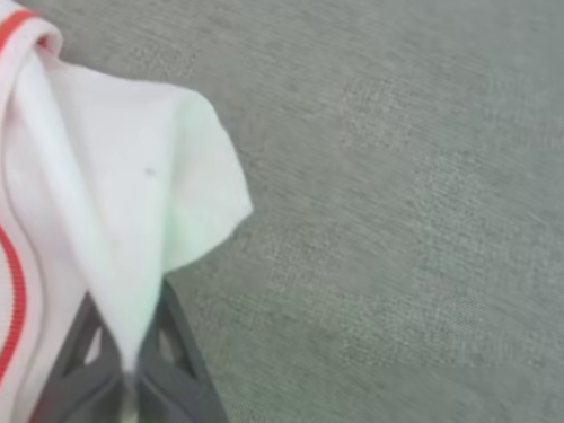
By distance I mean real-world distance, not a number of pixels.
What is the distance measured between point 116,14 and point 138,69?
0.028 metres

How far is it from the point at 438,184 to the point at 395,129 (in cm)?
2.5

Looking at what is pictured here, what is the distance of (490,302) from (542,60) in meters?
0.115

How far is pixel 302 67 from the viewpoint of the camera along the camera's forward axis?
22.7 cm

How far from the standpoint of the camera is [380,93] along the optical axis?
0.234m

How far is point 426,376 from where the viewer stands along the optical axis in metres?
0.198

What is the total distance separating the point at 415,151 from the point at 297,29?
0.066m

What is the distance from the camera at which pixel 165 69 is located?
20.8 cm

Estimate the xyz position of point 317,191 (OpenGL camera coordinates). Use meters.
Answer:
(0.011, 0.007, -0.209)

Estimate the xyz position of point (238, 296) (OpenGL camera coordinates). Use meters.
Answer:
(-0.014, -0.028, -0.187)

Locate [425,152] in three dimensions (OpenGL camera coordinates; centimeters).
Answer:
(5.1, 2.2, -22.9)

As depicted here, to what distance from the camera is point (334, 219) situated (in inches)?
8.13

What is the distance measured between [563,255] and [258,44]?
5.23 inches

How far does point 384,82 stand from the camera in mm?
236

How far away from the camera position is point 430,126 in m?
0.234

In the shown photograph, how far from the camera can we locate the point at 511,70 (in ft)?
0.850

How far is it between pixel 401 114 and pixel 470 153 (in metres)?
0.029

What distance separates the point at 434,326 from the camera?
0.671 ft
